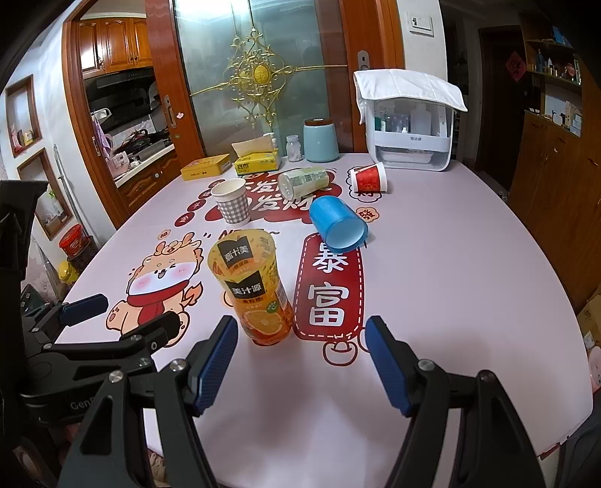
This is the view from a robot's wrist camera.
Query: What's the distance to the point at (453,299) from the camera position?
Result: I'd say 10.6 in.
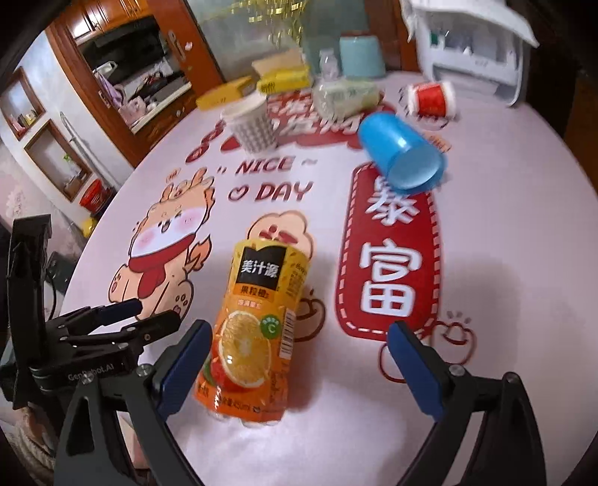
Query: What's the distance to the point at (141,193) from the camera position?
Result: I'd say 16.0 in.
